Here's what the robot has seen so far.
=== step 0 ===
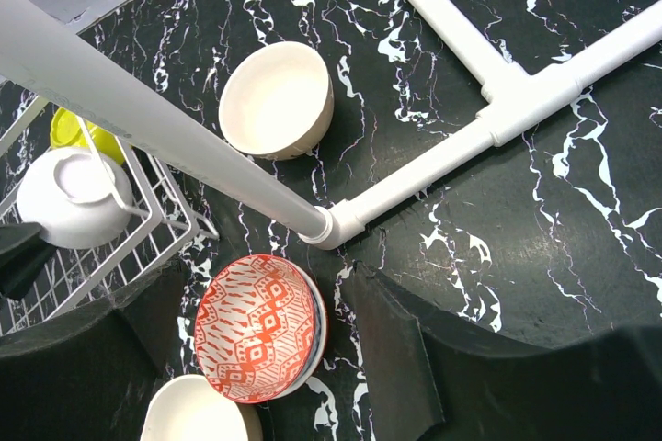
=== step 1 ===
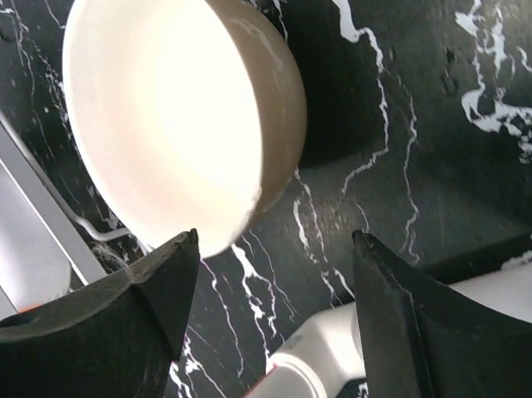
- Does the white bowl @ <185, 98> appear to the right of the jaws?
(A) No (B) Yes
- (A)
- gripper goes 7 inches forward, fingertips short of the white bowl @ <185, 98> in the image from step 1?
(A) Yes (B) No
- (B)
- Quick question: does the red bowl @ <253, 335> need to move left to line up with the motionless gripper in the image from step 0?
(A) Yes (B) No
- (B)
